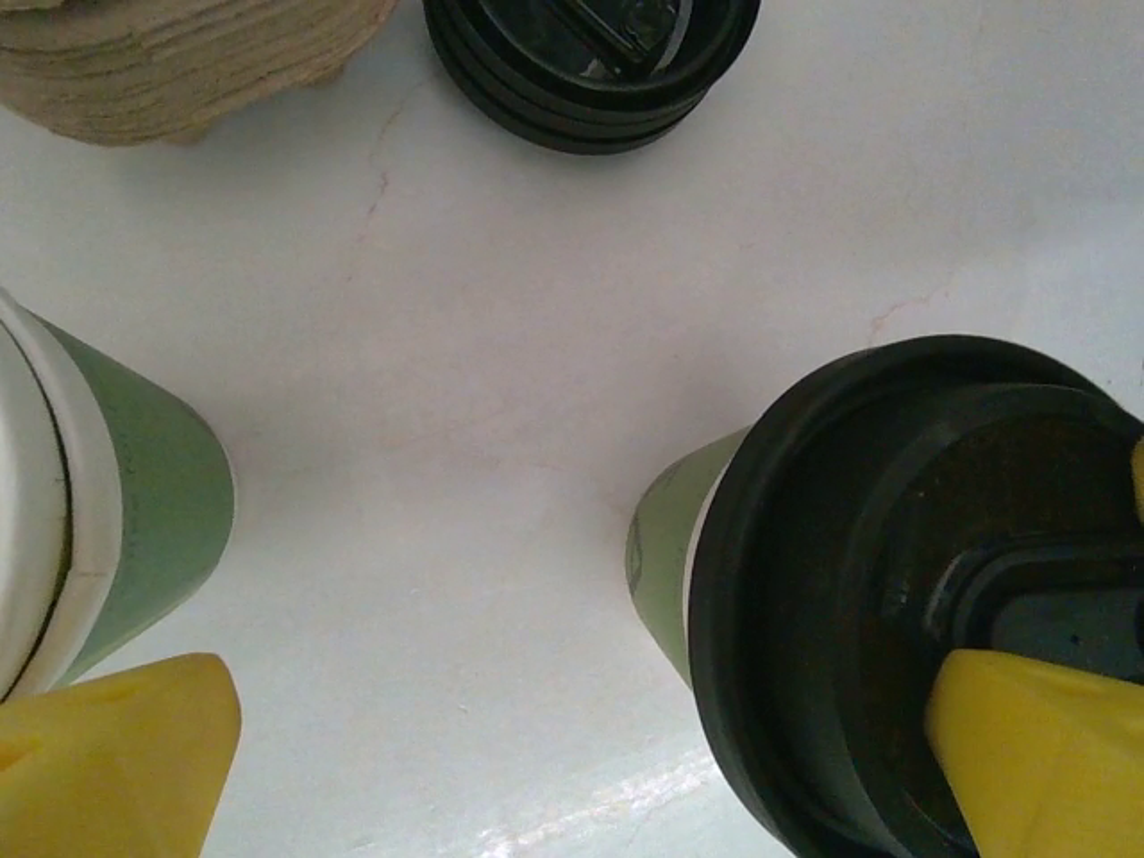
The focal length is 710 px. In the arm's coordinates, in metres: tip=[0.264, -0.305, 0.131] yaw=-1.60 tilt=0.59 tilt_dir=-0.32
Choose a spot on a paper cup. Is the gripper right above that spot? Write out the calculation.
Paper cup: at (145, 463)
Where the gripper would land: (511, 590)
Gap right in the picture ≈ -0.066 m
Gap up in the picture ≈ 0.032 m
Picture right, in the arm's axes = (cos(yaw), sin(yaw)) = (cos(-1.60), sin(-1.60)) = (-0.029, -1.000)
Picture up, in the arm's axes = (-sin(yaw), cos(yaw)) = (1.000, -0.029)
Move = gap right × picture right + gap up × picture up = -0.066 × (-0.029, -1.000) + 0.032 × (1.000, -0.029) = (0.034, 0.065) m
Goal = tip + move = (0.264, -0.305) + (0.034, 0.065) = (0.298, -0.240) m
Length of the move = √(0.034² + 0.065²) = 0.073 m
Lined up (within 0.02 m)? 0.073 ≥ 0.02, so no
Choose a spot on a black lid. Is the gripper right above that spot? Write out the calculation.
Black lid: at (581, 75)
Where the gripper would land: (511, 590)
Gap right in the picture ≈ 0.016 m
Gap up in the picture ≈ 0.141 m
Picture right, in the arm's axes = (cos(yaw), sin(yaw)) = (cos(-1.60), sin(-1.60)) = (-0.029, -1.000)
Picture up, in the arm's axes = (-sin(yaw), cos(yaw)) = (1.000, -0.029)
Move = gap right × picture right + gap up × picture up = 0.016 × (-0.029, -1.000) + 0.141 × (1.000, -0.029) = (0.141, -0.020) m
Goal = tip + move = (0.264, -0.305) + (0.141, -0.020) = (0.405, -0.325) m
Length of the move = √(0.141² + (-0.020)²) = 0.142 m
Lined up (within 0.02 m)? 0.142 ≥ 0.02, so no
